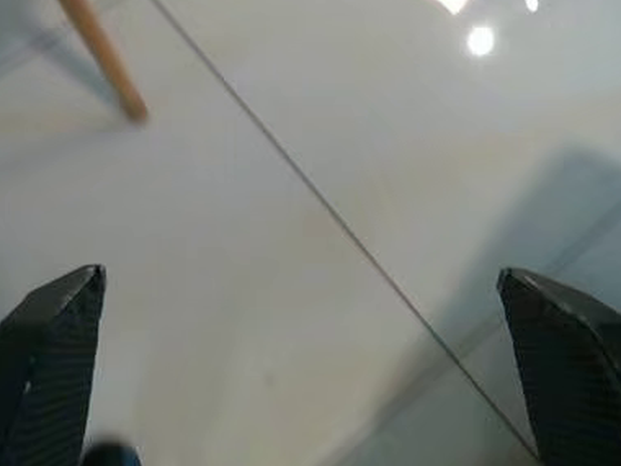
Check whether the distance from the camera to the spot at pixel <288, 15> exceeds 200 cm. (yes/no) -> no
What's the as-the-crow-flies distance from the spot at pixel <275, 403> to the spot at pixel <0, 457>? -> about 64.8 cm
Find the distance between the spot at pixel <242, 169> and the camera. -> about 75.7 cm
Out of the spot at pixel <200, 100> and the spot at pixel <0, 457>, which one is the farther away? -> the spot at pixel <200, 100>
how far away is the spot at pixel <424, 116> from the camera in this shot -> about 83.1 cm
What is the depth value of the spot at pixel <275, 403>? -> about 69.8 cm
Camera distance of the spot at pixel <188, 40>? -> about 79.1 cm
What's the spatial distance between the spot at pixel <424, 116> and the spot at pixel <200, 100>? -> about 27.8 cm
